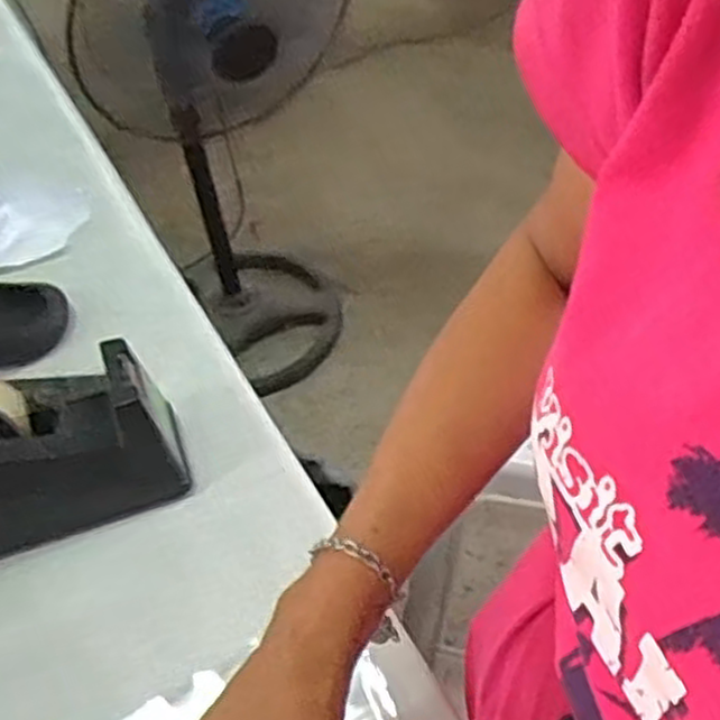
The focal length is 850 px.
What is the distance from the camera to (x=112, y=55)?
44.26 inches

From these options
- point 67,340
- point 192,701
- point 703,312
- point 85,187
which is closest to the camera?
point 703,312

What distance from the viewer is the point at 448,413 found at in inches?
14.86

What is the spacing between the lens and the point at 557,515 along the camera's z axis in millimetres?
259

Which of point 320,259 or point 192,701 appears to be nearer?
point 192,701

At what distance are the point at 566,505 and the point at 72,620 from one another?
0.362m

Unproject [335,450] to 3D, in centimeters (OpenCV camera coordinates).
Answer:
(-3.9, 16.5, 150.9)

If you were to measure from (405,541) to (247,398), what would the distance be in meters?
0.278

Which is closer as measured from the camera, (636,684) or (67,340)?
(636,684)

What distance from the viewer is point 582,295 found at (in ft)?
0.808

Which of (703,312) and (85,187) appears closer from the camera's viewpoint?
(703,312)

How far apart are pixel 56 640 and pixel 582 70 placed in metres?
0.416

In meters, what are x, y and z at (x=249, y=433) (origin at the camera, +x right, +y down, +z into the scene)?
(-0.074, 0.053, 0.592)

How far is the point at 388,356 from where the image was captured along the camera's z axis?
1674 millimetres

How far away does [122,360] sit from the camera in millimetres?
530

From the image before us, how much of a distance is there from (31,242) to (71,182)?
80mm

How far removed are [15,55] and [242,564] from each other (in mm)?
604

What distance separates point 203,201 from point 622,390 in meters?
1.553

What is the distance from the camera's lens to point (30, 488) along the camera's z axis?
0.512 m

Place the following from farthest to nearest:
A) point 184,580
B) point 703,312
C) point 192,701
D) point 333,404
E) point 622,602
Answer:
point 333,404, point 184,580, point 192,701, point 622,602, point 703,312

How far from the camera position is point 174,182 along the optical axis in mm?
1659

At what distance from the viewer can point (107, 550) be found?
53.9 centimetres

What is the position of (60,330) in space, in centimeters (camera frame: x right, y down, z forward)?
(-21.5, -1.7, 65.8)
